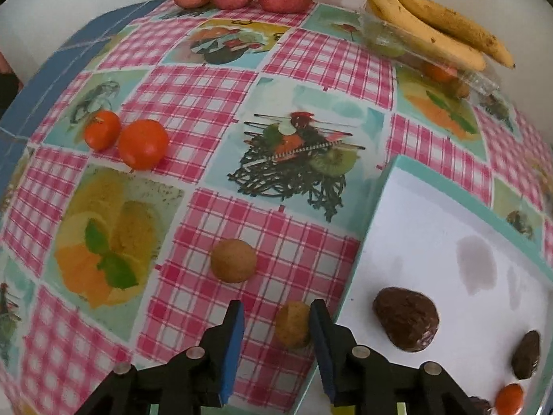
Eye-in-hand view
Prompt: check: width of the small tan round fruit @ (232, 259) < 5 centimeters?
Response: Yes.

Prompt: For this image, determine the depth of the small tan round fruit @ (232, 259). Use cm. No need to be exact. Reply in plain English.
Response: The camera is separated from the small tan round fruit @ (232, 259) by 13 centimeters.

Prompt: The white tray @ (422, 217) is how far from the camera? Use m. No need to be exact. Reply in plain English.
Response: The estimated depth of the white tray @ (422, 217) from the camera is 0.16 meters.

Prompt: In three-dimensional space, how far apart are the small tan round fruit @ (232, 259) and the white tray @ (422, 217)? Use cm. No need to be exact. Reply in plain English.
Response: From the small tan round fruit @ (232, 259) to the white tray @ (422, 217) it is 14 centimeters.

